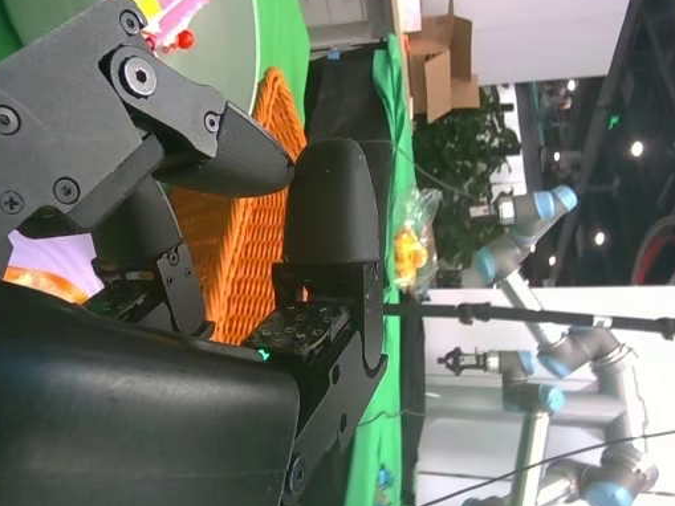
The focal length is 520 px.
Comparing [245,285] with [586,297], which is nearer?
[245,285]

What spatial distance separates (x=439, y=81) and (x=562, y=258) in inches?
171.04

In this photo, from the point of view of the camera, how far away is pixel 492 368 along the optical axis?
1.57 m

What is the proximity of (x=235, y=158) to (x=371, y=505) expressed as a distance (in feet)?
2.91

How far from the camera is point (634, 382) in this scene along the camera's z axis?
1689 millimetres

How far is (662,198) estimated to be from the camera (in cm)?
566.7

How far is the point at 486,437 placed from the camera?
190.5cm

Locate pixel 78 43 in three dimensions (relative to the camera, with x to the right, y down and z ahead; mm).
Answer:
(-49, -39, 94)

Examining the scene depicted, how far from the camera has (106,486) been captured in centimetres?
6.9

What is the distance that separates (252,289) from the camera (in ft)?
1.71

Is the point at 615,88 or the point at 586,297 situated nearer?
the point at 586,297

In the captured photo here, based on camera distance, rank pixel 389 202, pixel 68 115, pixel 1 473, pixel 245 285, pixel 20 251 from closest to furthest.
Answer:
pixel 1 473
pixel 68 115
pixel 20 251
pixel 245 285
pixel 389 202

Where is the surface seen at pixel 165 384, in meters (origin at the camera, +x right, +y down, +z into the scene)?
(-0.027, 0.020, 0.078)

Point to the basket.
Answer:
(265, 204)

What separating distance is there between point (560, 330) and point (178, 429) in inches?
74.26

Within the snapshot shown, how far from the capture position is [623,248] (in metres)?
5.99

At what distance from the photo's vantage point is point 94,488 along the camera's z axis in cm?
6.8

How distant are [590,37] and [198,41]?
2778 millimetres
